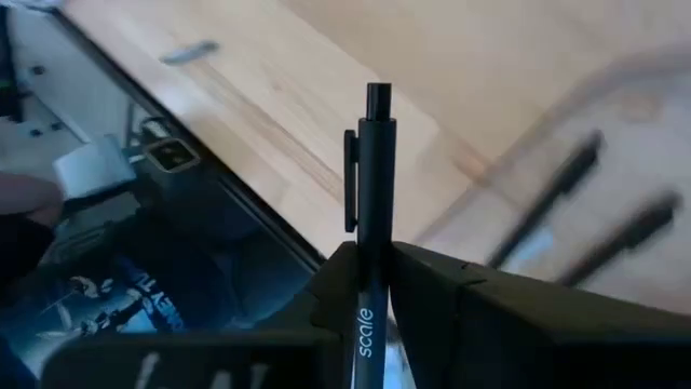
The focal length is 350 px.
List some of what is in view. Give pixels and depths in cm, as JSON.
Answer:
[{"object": "push button", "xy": [377, 99], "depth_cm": 8.7}, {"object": "black pen", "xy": [370, 185], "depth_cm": 9.3}]

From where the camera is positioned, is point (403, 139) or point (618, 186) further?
point (403, 139)

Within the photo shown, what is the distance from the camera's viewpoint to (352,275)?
0.264 ft

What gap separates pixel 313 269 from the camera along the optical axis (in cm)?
38.0

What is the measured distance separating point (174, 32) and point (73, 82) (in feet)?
0.84

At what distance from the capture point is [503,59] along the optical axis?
21.8 centimetres

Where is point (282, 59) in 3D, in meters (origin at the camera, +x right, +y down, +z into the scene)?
(-0.056, -0.115, 0.306)

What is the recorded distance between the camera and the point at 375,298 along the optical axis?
10.1cm

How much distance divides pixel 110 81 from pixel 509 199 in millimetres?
488

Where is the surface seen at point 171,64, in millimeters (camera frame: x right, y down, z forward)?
(-193, -141, 386)

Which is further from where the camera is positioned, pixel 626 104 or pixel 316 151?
pixel 316 151

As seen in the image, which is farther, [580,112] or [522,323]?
[580,112]

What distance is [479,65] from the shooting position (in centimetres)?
22.6

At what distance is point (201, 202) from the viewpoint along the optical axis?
0.39 m

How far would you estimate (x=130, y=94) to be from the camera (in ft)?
1.45

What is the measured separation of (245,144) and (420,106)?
198 millimetres

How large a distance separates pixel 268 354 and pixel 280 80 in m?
0.31

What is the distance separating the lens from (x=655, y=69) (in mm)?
183
